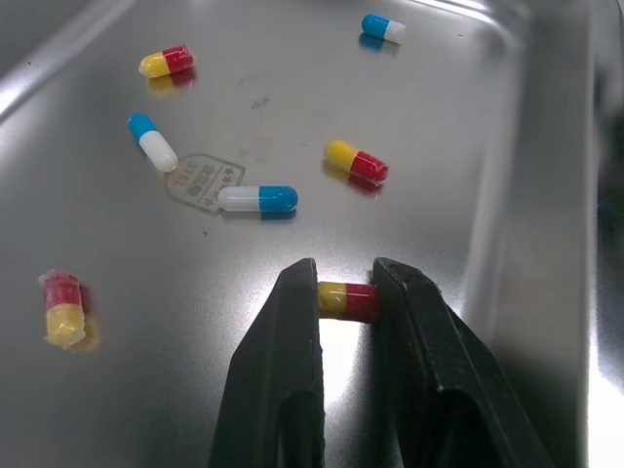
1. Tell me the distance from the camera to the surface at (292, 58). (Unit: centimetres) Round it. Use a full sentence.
Measured from the camera, the surface at (292, 58) is 15 cm away.
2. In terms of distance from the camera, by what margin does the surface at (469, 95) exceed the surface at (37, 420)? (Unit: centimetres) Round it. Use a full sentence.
The range offset of the surface at (469, 95) beyond the surface at (37, 420) is 6 cm.
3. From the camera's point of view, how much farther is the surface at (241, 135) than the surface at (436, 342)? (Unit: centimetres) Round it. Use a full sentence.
Along the optical axis, the surface at (241, 135) is offset behind the surface at (436, 342) by 6 cm.
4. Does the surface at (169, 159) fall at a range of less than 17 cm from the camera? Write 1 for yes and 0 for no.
1
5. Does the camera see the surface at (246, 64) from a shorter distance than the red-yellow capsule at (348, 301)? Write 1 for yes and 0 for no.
0
